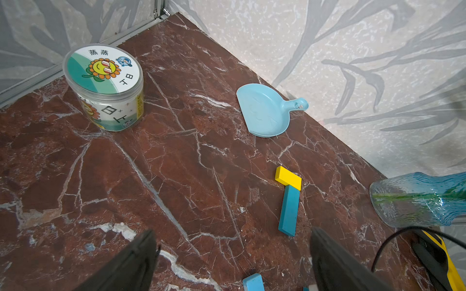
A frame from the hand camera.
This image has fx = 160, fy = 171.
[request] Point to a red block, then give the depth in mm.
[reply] No red block in this image
[request] Locate the short yellow block with one point.
[reply] 288,177
